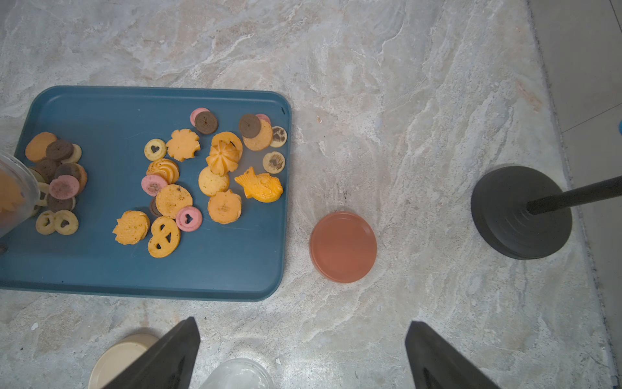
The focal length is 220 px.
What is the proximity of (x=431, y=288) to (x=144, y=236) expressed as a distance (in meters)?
0.37

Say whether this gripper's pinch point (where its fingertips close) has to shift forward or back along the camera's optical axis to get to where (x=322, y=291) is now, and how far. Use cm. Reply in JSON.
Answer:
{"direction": "forward", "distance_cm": 18.1}

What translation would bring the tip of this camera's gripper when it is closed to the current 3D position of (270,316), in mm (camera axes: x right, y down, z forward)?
(-38, 77, 175)

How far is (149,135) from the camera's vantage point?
0.32 m

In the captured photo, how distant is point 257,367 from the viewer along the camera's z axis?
259mm

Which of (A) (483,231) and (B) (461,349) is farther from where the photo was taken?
(A) (483,231)

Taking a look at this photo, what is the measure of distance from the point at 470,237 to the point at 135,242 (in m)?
0.43

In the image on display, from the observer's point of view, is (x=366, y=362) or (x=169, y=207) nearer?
(x=366, y=362)

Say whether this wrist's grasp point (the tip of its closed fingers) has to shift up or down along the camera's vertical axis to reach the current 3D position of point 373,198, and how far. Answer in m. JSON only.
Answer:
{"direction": "up", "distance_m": 0.060}

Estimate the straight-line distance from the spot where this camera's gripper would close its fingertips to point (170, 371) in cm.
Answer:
5.0

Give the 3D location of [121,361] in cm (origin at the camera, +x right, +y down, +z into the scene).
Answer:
(-21.2, 17.1, 25.7)

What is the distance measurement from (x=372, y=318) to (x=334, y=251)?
90mm

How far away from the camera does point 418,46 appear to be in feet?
1.14

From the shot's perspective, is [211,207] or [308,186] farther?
[308,186]

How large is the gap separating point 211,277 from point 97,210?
0.18 meters

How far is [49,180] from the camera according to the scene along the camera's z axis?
298 mm

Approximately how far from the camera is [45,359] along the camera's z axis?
0.865 feet

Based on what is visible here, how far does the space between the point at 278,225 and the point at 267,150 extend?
0.332 ft

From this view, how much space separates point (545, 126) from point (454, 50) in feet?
0.55

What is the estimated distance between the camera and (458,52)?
345 mm

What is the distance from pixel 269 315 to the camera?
271mm

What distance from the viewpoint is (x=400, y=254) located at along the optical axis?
28.4 centimetres

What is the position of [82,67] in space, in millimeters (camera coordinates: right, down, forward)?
(-349, -207, 348)

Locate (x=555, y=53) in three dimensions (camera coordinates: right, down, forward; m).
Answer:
(0.377, -0.211, 0.324)

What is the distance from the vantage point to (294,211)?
298 millimetres
